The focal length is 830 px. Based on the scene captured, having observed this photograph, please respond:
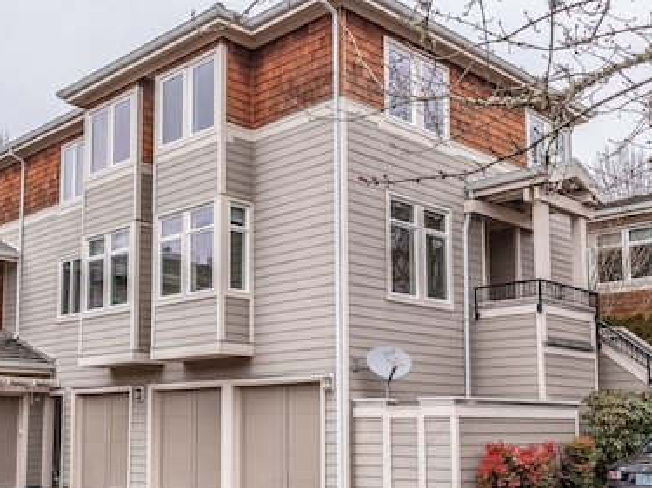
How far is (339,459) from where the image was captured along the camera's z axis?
13.5 m

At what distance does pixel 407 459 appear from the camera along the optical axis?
12848mm

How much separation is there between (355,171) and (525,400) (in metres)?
5.12

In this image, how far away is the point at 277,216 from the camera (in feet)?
50.6

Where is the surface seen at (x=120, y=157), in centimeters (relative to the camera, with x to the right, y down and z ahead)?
(-443, -187, 1815)

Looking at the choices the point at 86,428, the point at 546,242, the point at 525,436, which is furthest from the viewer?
the point at 86,428

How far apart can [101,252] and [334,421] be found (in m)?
7.51

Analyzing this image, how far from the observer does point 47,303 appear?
21.7 metres

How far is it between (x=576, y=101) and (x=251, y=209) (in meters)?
11.5

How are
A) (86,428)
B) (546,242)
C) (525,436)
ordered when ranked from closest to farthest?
(525,436)
(546,242)
(86,428)

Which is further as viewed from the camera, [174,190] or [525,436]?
[174,190]

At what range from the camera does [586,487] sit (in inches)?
542

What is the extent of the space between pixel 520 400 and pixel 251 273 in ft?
17.9

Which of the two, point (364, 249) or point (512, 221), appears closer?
point (364, 249)

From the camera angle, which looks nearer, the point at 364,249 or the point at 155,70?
the point at 364,249

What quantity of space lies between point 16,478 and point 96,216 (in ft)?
23.0

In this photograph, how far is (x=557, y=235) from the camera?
61.9 feet

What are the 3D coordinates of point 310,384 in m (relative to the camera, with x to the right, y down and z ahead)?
(-0.27, 2.46, 14.36)

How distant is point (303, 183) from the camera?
15.0 meters

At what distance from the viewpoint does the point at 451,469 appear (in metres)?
12.2

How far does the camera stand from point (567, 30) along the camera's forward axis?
439 cm

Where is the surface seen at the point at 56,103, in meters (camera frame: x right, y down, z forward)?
(-6.39, -3.33, 20.06)

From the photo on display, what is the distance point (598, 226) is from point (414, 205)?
1240 cm
